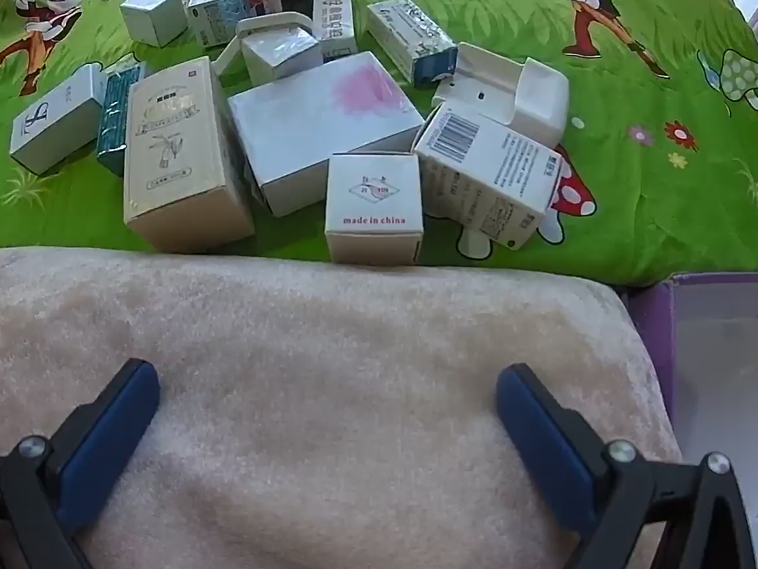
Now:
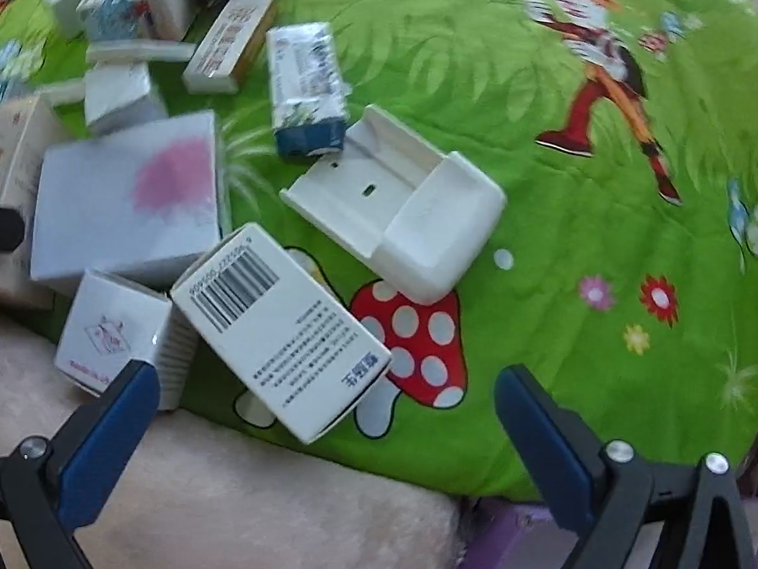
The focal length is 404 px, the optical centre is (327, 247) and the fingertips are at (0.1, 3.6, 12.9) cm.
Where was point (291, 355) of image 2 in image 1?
[509, 165]
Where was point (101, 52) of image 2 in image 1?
[254, 21]
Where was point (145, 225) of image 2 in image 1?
[361, 121]
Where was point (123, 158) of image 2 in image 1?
[314, 86]
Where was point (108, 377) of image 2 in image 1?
[389, 214]
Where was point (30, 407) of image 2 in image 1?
[311, 275]
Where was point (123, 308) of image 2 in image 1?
[379, 168]
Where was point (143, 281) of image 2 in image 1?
[383, 150]
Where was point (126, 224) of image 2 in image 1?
[343, 124]
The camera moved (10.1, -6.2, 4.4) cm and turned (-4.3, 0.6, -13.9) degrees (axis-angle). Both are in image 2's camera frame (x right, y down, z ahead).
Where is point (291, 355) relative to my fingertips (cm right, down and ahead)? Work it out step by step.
In image 1: (509, 165)
Lens distortion: too large to triangulate
Estimated depth ≈ 12.3 cm
Right of the camera = (x - centre x) · depth / focal length = (291 - 327) · 12.3 / 404 = -1.1 cm
Down from the camera = (y - centre y) · depth / focal length = (355 - 247) · 12.3 / 404 = 3.3 cm
Offset = (right, down, depth) - fingertips = (-1.1, 3.3, 12.3) - (0.1, 3.6, 12.9) = (-1.2, -0.3, -0.6) cm
If I closed now, would that point be between the fingertips? yes
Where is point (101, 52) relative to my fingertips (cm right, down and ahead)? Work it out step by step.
In image 1: (254, 21)
Lens distortion: too large to triangulate
Estimated depth ≈ 15.9 cm
Right of the camera ≈ -11.1 cm
Down from the camera ≈ -9.6 cm
Offset = (right, down, depth) - fingertips = (-11.1, -9.6, 15.9) - (0.1, 3.6, 12.9) = (-11.2, -13.2, 3.0) cm
If I closed now, would that point be between the fingertips? no
